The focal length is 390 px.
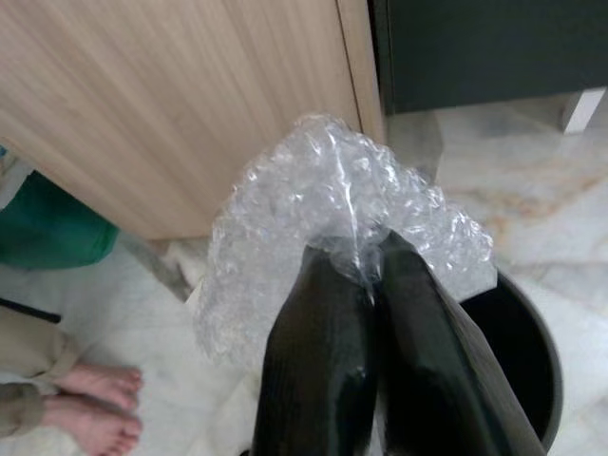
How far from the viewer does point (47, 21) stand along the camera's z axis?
1.323ft

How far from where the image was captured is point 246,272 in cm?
12.5

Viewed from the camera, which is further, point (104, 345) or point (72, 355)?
point (104, 345)

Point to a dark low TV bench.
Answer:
[484, 48]

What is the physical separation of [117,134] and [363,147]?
0.545 m

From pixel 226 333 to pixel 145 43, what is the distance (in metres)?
0.396

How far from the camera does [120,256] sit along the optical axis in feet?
3.226

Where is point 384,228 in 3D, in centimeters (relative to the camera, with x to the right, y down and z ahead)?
(1.8, 0.1, 8.7)

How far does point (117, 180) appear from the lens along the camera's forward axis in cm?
66.7

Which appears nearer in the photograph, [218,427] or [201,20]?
[201,20]

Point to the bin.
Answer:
(527, 361)

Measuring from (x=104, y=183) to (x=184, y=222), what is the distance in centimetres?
17.2

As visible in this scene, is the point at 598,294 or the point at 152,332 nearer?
the point at 598,294

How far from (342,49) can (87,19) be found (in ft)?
0.880

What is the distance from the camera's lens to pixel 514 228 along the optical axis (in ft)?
2.531

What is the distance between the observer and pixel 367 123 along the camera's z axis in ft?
1.627

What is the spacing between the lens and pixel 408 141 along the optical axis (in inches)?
36.03

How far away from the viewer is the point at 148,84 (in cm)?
46.7

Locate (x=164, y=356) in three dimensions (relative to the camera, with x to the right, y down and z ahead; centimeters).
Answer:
(-30.3, 28.4, 83.3)
